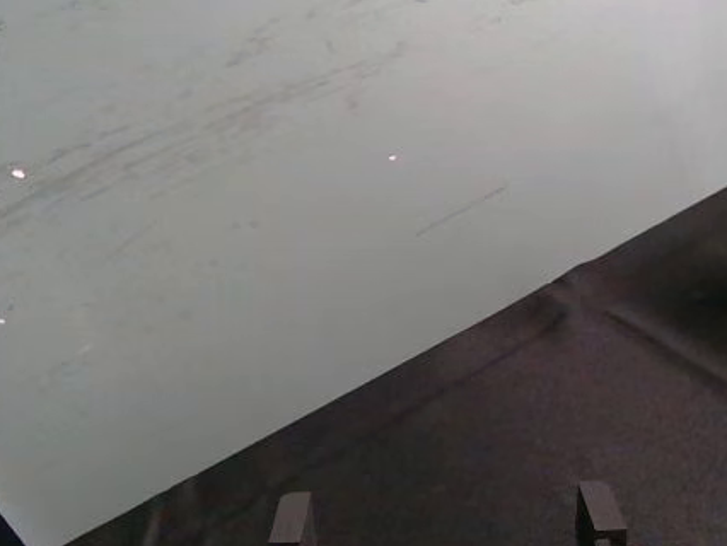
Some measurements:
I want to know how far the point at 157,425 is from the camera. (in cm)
Estimated at 74 cm.
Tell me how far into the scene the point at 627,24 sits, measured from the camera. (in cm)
It's 72 cm away.
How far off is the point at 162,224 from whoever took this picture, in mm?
It's about 667 mm away.
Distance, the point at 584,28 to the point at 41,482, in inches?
Around 29 in.
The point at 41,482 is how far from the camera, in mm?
That's 724 mm.
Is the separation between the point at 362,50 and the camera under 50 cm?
No
